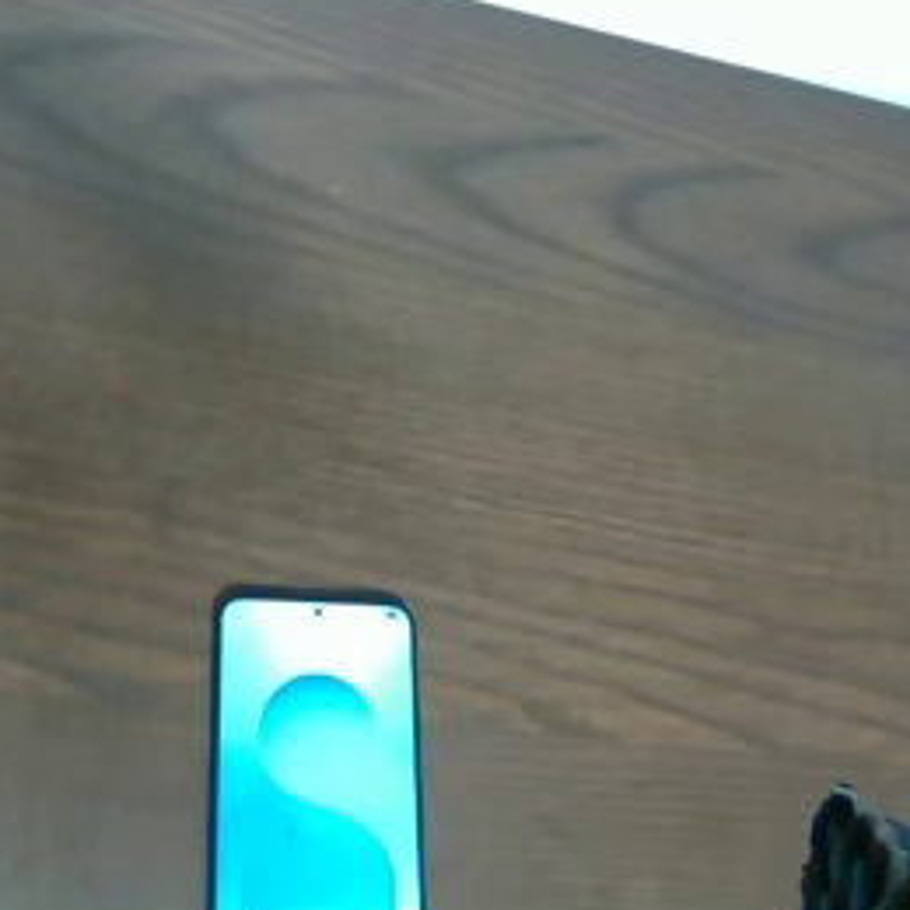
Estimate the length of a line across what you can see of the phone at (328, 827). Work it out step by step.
True size ≈ 7.5 cm
Edge pixels: (211, 827), (421, 827)
Apparent size = 421 - 211 = 210 px
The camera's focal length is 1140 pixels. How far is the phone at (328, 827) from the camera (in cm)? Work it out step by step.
Distance = focal length · true size / apparent size = 1140 · 7.5 / 210 = 40.7 cm
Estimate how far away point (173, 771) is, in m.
0.399
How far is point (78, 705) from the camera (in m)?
0.398
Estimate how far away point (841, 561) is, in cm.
50.2
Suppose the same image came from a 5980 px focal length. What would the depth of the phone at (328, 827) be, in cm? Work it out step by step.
Distance = focal length · true size / apparent size = 5980 · 7.5 / 210 = 213.6 cm
